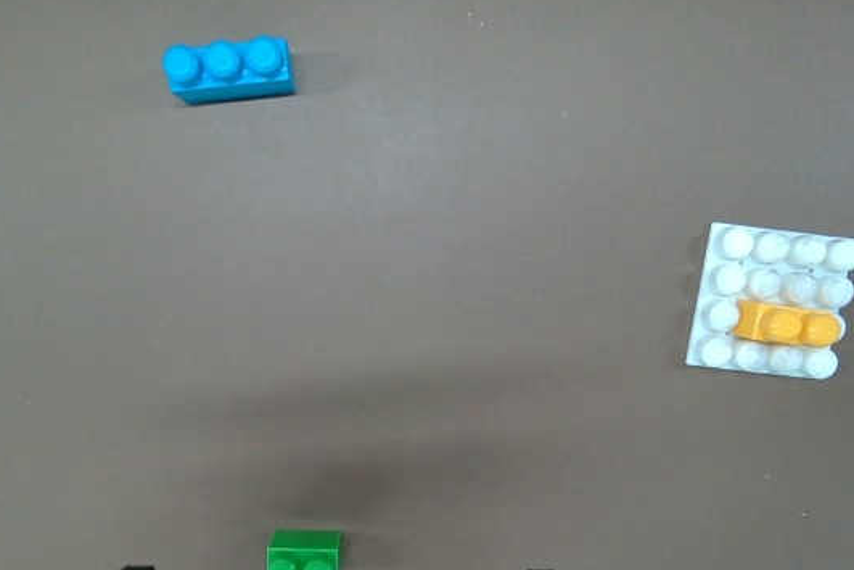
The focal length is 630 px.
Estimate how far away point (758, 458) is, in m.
0.576
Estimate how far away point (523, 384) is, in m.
0.563
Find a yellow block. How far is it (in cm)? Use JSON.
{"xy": [780, 324], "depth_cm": 50.6}
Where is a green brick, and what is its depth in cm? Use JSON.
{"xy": [304, 556], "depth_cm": 54.3}
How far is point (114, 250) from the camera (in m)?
0.542
